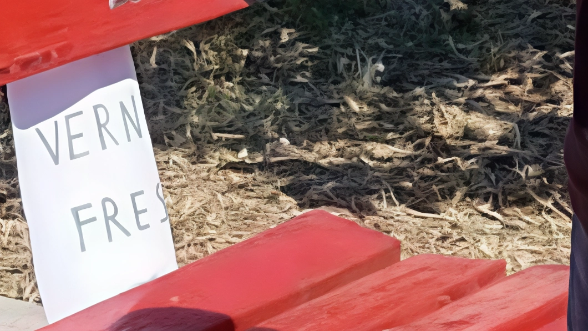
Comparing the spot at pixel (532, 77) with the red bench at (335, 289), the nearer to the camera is the red bench at (335, 289).
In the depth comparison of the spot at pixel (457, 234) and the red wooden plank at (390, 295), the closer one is the red wooden plank at (390, 295).
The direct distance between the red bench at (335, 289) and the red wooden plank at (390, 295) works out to 0.073 metres.
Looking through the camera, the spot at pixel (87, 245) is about 0.992 metres away.
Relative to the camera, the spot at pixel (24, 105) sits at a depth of 0.957 metres.
